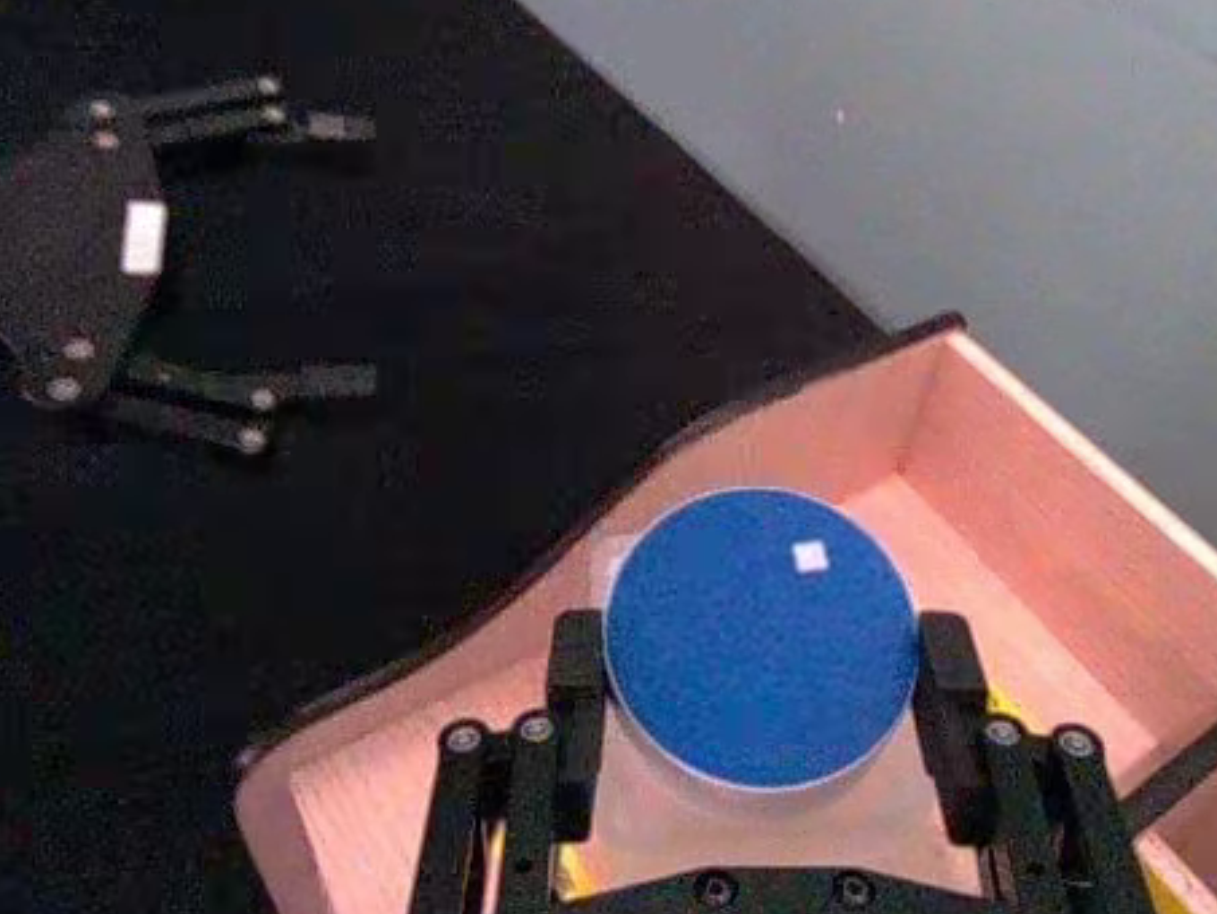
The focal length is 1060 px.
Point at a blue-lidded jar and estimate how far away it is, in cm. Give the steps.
Pixel: (761, 598)
Opposite edges: (653, 530), (871, 748)
Size in the image = sqrt((871 - 653)^2 + (748 - 530)^2) = 308 px
Actual size ≈ 4.4 cm
Distance from the camera = focal length * actual size / size in the image = 1060 * 4.4 / 308 = 15.1 cm
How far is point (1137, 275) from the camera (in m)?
0.362
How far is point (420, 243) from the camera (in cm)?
49.0
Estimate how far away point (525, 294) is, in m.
0.471
